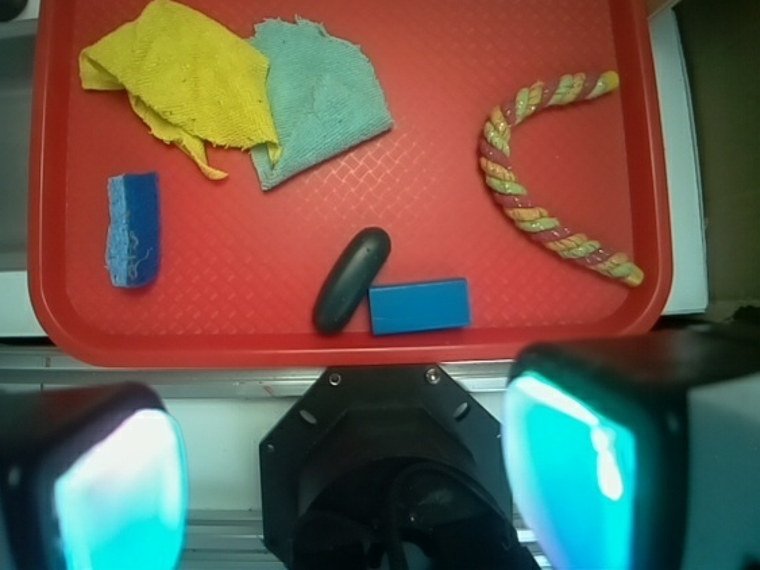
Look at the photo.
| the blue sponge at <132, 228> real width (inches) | 1.1 |
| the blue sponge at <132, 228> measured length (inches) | 2.7 |
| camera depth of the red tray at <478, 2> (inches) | 11.3 |
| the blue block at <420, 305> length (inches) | 2.3 |
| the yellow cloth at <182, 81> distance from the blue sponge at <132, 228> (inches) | 3.7 |
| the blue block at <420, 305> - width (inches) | 1.1 |
